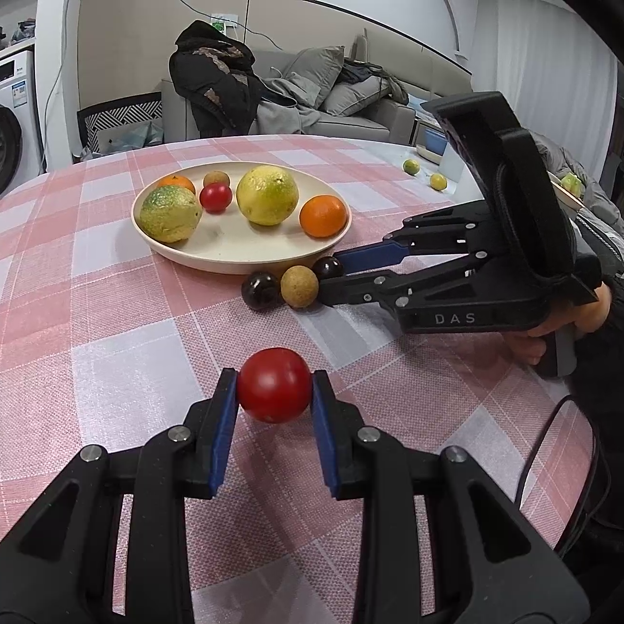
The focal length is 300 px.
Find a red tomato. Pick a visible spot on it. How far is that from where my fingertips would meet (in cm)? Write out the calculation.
Where the fingertips would meet: at (274, 379), depth ≈ 13.1 cm
Red tomato: at (274, 384), depth ≈ 10.7 cm
Ahead = object depth - fingertip depth = 10.7 - 13.1 = -2.4 cm
Right of the fingertips ≈ 0.0 cm
Down from the fingertips ≈ -0.4 cm
Straight-line distance = sqrt(ahead^2 + right^2 + down^2) = sqrt((-2.4)^2 + 0.0^2 + (-0.4)^2) = 2.4 cm
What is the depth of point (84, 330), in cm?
16.4
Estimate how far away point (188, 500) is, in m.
0.106
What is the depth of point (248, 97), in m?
0.945
